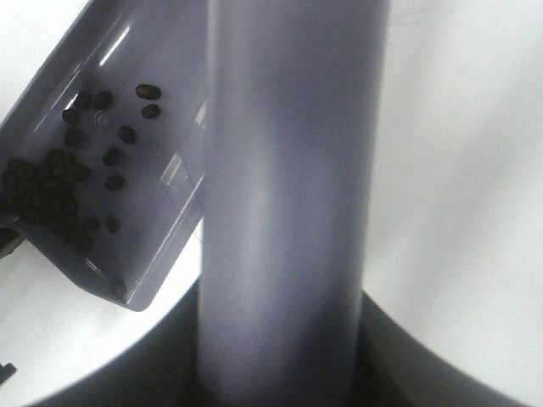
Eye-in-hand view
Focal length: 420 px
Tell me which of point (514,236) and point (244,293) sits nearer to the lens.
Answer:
point (244,293)
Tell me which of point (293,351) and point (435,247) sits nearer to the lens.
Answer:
point (293,351)
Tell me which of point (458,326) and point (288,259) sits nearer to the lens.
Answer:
point (288,259)
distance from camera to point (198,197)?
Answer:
approximately 22.8 cm
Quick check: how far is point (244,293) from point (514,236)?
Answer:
approximately 18.2 cm
